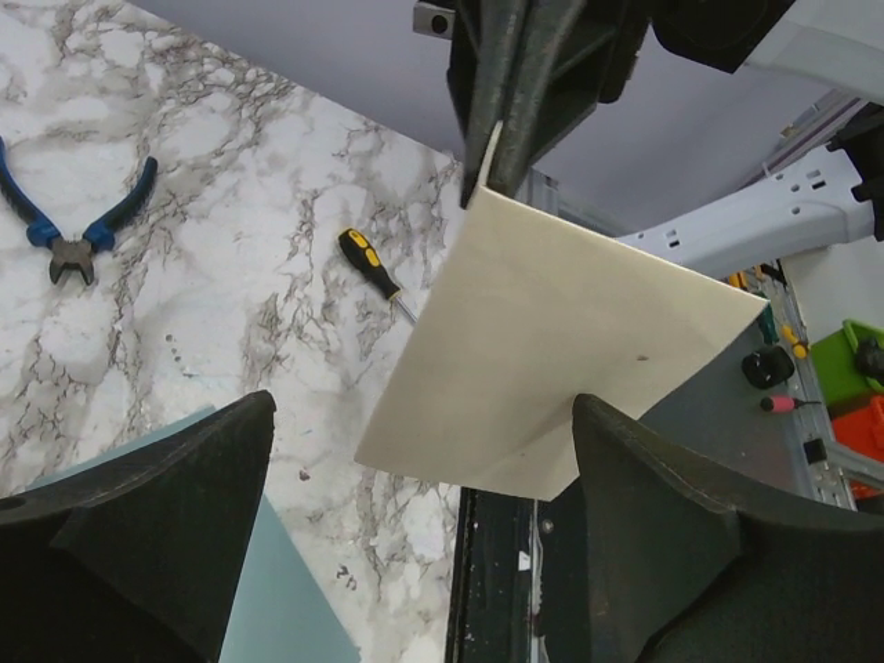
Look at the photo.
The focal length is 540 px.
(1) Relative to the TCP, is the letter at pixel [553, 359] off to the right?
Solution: yes
